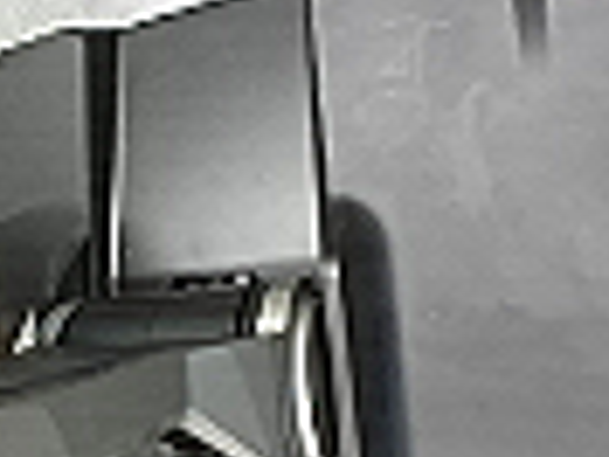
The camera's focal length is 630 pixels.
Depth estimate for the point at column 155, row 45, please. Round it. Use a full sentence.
Measured from the camera, the point at column 155, row 45 is 54 centimetres away.
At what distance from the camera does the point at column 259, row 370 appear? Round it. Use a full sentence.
From the lens, the point at column 259, row 370 is about 33 centimetres away.
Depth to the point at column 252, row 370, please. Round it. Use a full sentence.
The z-distance from the camera to the point at column 252, row 370 is 32 centimetres.
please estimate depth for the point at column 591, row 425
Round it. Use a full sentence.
The distance from the camera to the point at column 591, row 425 is 37 centimetres.
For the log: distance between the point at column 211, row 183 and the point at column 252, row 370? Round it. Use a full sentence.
Between the point at column 211, row 183 and the point at column 252, row 370, the distance is 20 centimetres.
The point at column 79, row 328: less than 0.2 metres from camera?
No
